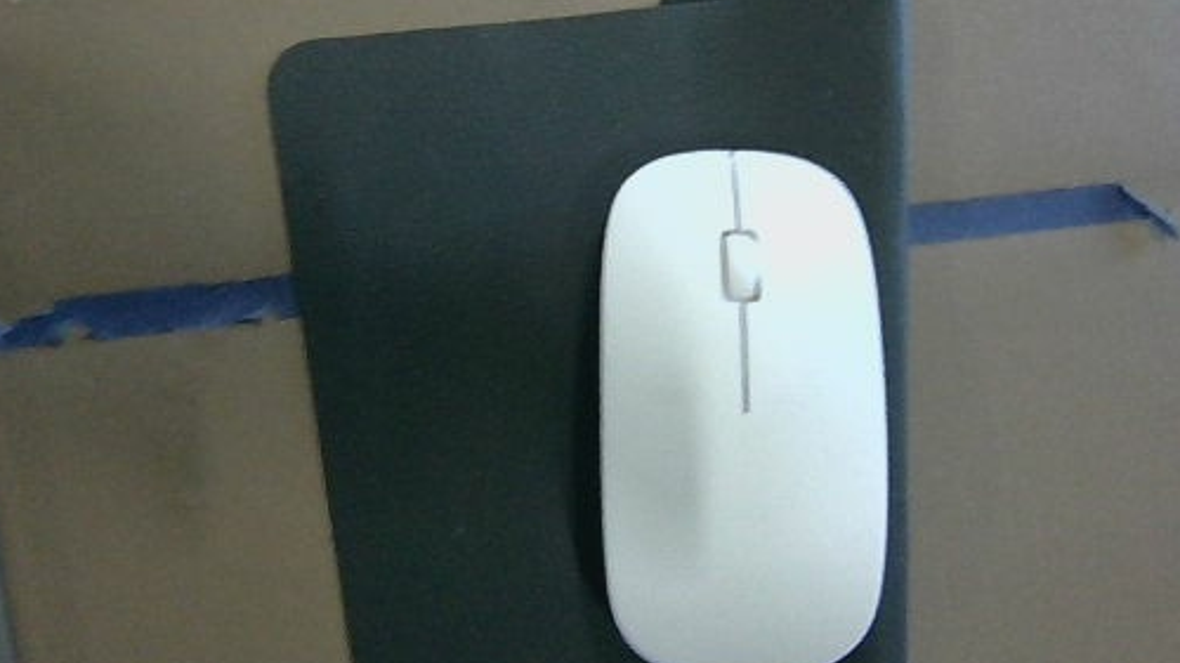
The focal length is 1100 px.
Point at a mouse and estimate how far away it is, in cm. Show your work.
Location: (744, 392)
Opposite edges: (600, 415), (886, 415)
Size in the image = 886 - 600 = 286 px
True size ~ 6.0 cm
Distance from the camera = focal length * true size / size in the image = 1100 * 6.0 / 286 = 23.1 cm
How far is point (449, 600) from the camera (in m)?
0.231
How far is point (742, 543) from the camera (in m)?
0.222
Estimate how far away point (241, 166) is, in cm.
23.5
